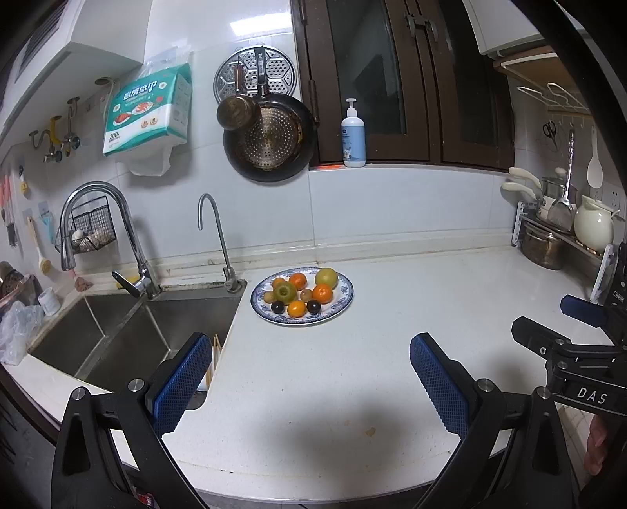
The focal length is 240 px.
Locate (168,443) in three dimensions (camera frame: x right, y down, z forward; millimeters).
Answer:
(-189, 236, 211)

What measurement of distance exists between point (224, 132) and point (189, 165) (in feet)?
0.443

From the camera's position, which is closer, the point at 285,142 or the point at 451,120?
the point at 285,142

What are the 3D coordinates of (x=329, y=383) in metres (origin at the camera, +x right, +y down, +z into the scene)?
(0.027, 0.164, 0.307)

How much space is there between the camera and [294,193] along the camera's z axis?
1.917 ft

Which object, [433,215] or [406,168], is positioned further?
[433,215]

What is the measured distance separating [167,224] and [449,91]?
0.940 m

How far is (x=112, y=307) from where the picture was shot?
1.801 ft

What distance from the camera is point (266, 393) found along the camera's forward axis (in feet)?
0.978

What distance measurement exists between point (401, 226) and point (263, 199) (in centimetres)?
37.7

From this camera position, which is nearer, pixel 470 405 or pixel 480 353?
pixel 470 405

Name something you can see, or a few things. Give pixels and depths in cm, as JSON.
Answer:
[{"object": "tall curved faucet", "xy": [127, 212], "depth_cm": 49.0}, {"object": "dark pan", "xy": [270, 145], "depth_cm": 49.0}, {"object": "white tiled wall", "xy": [392, 204], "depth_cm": 59.9}, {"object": "perforated steamer tray", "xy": [251, 74], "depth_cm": 43.4}, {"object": "white speckled bench", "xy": [392, 313], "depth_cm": 43.0}, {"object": "steel sink", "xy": [129, 333], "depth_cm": 49.3}]

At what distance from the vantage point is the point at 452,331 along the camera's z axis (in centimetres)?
35.9

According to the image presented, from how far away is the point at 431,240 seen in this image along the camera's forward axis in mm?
631

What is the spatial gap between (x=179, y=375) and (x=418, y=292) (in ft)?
1.633

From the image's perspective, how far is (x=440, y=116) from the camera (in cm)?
53.8

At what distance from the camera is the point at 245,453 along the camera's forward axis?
0.213 m

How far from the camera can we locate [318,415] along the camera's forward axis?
0.262m
